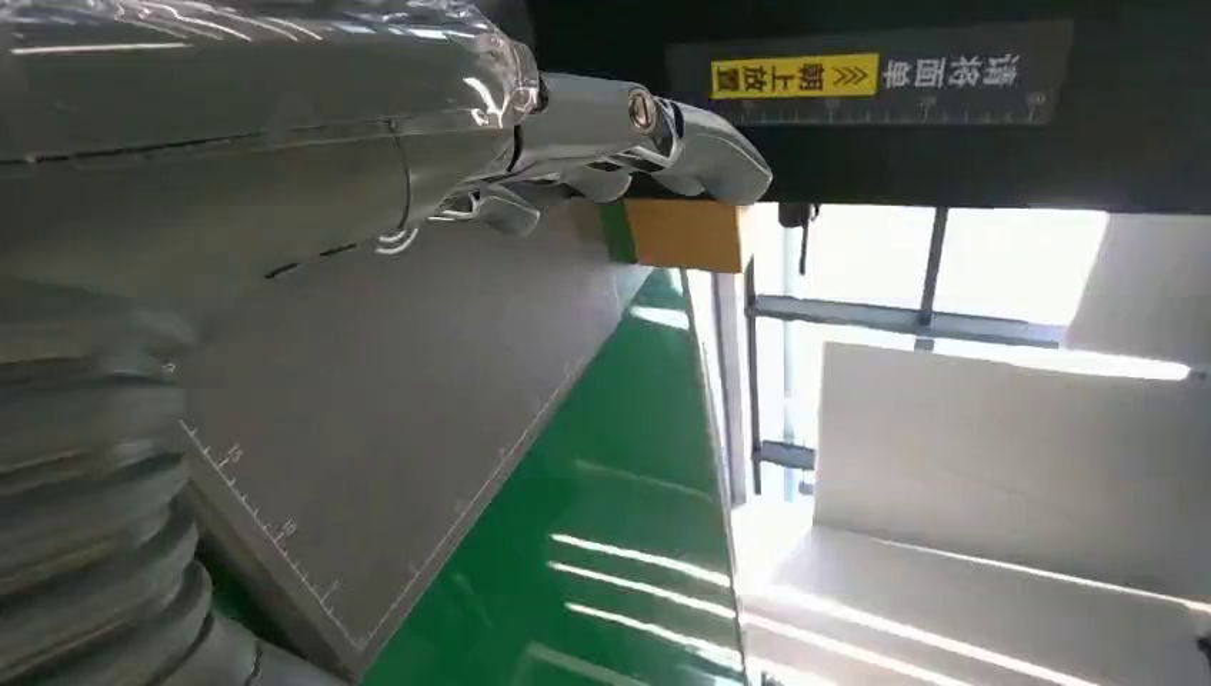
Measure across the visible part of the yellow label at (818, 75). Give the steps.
Actual span ≈ 8.9 cm
Opposite edges: (712, 78), (877, 74)
Span in pixels = √((877 - 712)² + (78 - 74)²) = 165 px
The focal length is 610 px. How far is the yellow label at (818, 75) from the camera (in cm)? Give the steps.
Distance = focal length × actual span / span in pixels = 610 × 8.9 / 165 = 32.9 cm
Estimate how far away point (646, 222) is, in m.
0.595
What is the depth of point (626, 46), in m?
0.368
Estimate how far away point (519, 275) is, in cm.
42.5
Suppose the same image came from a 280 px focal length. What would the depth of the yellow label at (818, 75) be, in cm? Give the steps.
Distance = focal length × actual span / span in pixels = 280 × 8.9 / 165 = 15.1 cm
